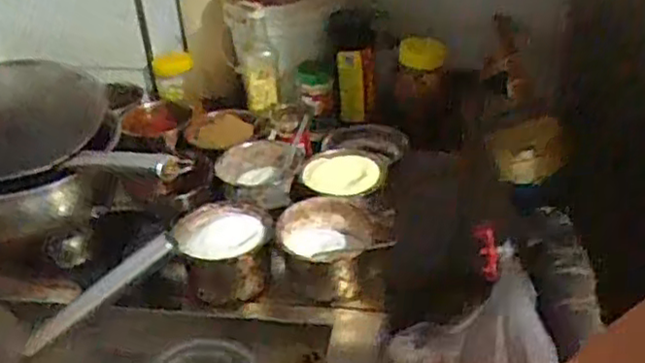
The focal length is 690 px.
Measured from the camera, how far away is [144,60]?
1.243 meters

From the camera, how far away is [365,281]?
35.50 inches

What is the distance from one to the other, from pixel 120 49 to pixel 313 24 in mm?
384

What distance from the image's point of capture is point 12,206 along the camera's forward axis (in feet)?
3.130

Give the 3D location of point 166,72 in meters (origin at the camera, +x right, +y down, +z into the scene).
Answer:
(-0.286, -0.200, 1.256)

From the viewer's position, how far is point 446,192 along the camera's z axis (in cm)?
103.2

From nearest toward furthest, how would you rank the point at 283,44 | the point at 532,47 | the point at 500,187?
1. the point at 500,187
2. the point at 532,47
3. the point at 283,44

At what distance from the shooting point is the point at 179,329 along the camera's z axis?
3.027ft

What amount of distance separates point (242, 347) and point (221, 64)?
63.4 cm

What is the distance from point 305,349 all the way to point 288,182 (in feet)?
0.766

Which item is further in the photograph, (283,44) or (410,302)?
(283,44)

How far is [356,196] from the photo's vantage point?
0.977 meters

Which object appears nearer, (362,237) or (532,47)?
(362,237)

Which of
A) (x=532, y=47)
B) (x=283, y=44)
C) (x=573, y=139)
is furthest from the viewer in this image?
(x=283, y=44)

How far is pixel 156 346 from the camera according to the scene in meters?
0.921

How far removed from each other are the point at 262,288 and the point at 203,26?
635 millimetres

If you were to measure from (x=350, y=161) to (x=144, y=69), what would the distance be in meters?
0.455

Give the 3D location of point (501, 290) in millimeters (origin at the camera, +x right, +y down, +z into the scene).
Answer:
(215, 131, 823)

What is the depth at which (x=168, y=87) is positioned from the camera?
1.274 meters

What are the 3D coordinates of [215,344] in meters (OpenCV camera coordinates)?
(-0.137, 0.208, 0.876)

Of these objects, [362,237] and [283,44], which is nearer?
[362,237]

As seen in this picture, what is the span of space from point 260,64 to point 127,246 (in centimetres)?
41.2

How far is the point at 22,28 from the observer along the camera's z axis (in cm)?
130.2
